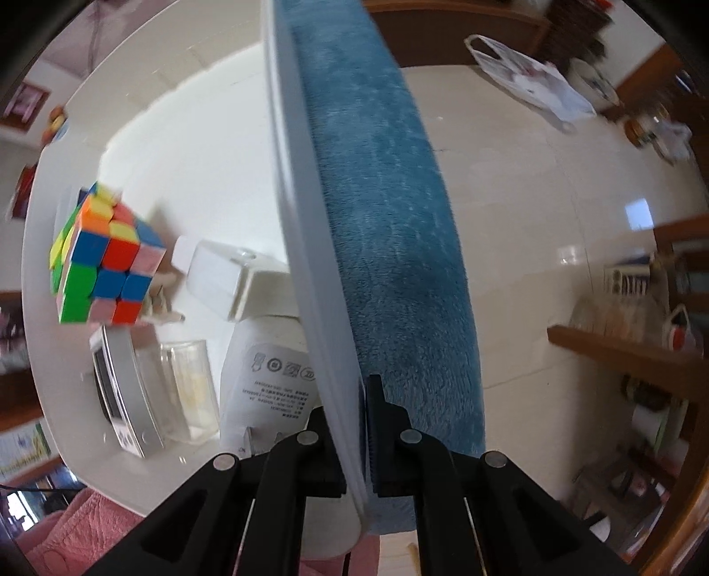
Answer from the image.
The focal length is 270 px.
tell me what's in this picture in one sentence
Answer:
a black gripper is at the edge of a white container holding a colorful puzzle cube and some white and clear items, with a blue fabric surface and a shiny tiled floor beside it.
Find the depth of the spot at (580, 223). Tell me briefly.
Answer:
Close to 69.6 centimetres.
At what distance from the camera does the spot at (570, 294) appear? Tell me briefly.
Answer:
About 71.9 centimetres from the camera.
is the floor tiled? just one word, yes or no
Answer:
yes
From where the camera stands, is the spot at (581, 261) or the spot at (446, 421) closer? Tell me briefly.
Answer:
The spot at (446, 421) is closer.
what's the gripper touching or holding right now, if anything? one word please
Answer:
container
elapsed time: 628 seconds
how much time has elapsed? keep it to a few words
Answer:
628 seconds
